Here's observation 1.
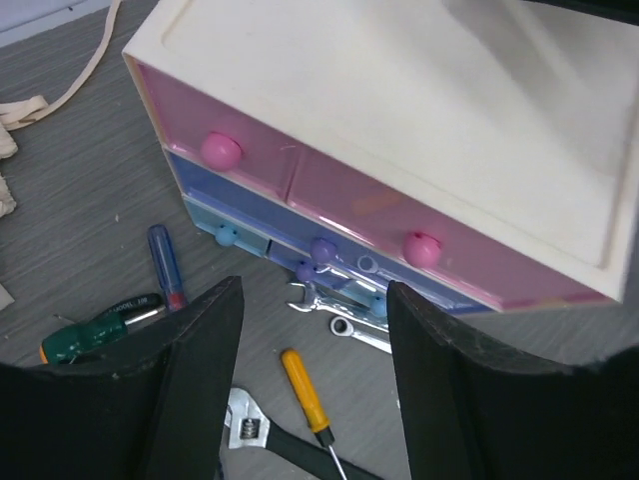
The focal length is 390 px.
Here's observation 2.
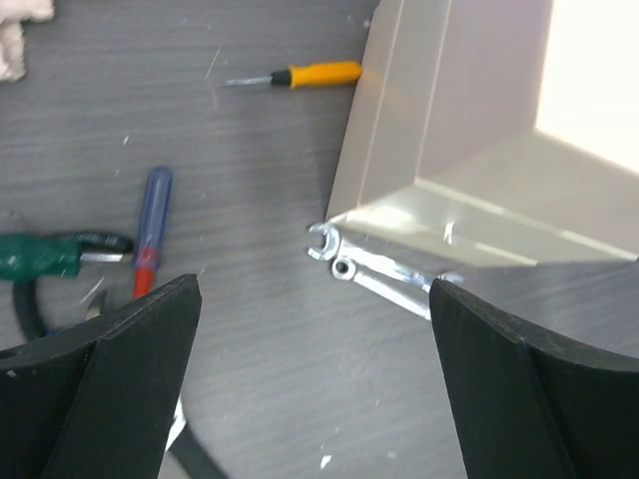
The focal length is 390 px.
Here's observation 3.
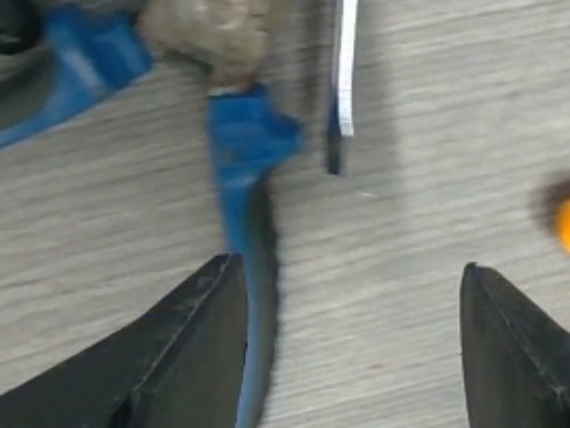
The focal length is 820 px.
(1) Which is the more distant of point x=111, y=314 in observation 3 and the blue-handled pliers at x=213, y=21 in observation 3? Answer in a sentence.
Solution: Comparing how far point x=111, y=314 in observation 3 and the blue-handled pliers at x=213, y=21 in observation 3 are from the camera, the farther is point x=111, y=314 in observation 3.
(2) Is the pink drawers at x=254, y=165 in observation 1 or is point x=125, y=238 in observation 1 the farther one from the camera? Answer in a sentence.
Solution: Of the pair the pink drawers at x=254, y=165 in observation 1 and point x=125, y=238 in observation 1, the one farther out is point x=125, y=238 in observation 1.
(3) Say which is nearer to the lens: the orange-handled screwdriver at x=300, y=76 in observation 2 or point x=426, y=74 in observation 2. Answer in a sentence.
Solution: Depth-wise, of the orange-handled screwdriver at x=300, y=76 in observation 2 and point x=426, y=74 in observation 2, the nearer is point x=426, y=74 in observation 2.
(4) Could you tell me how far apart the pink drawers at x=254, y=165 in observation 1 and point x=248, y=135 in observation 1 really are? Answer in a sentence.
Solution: From the pink drawers at x=254, y=165 in observation 1 to point x=248, y=135 in observation 1 it is 29 millimeters.
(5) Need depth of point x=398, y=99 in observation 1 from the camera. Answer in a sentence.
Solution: The camera sees point x=398, y=99 in observation 1 at a depth of 170 millimeters.
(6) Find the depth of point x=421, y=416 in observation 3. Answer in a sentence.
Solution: From where the picture was taken, point x=421, y=416 in observation 3 is about 221 millimeters away.
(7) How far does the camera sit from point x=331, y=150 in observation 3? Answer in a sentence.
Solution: Relative to the camera, point x=331, y=150 in observation 3 sits at a depth of 188 millimeters.
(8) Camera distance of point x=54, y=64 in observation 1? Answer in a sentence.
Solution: The scene depth at point x=54, y=64 in observation 1 is 390 millimeters.
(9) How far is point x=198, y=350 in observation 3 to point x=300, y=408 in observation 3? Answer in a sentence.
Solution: The straight-line distance between point x=198, y=350 in observation 3 and point x=300, y=408 in observation 3 is 116 millimeters.
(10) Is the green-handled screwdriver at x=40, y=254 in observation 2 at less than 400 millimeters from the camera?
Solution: Yes.
